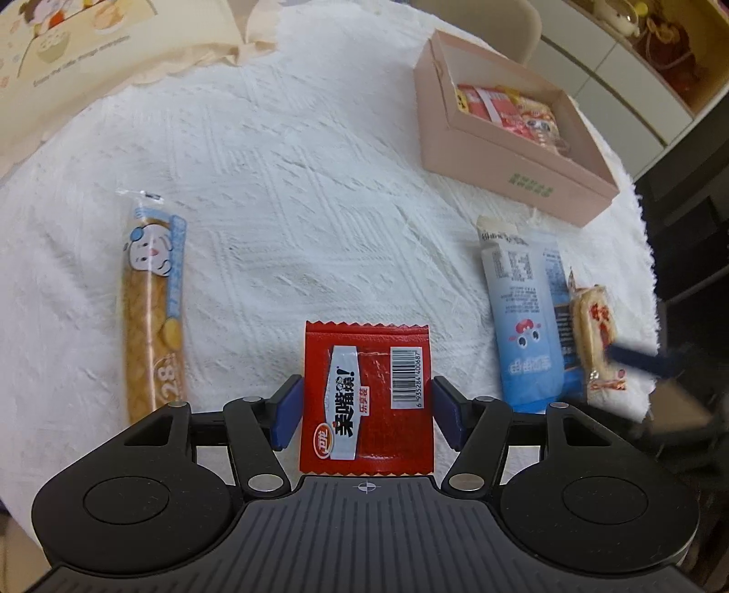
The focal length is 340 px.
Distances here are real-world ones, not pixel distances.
Q1. I'm wondering how far pixel (109, 432) is from pixel (120, 291).
A1. 81 mm

Q2. Can you estimate how far pixel (395, 7) is from pixel (446, 220)?
A2. 529 mm

Q3. Pixel (194, 154) — depth?
A3. 224 mm

Q4. Where along the depth axis is pixel (120, 291), counting from the camera?
A4. 156 mm

Q5. I need to know: is pixel (395, 7) nearer the camera than pixel (109, 432) is?
A5. No

Q6. How far from the camera would you say pixel (446, 220) is?
A6. 261 mm

Q7. Give me the range from the camera to pixel (166, 124).
A7. 230 mm

Q8. I'd like to know the distance between pixel (536, 341) and pixel (166, 124).
A8. 343 mm

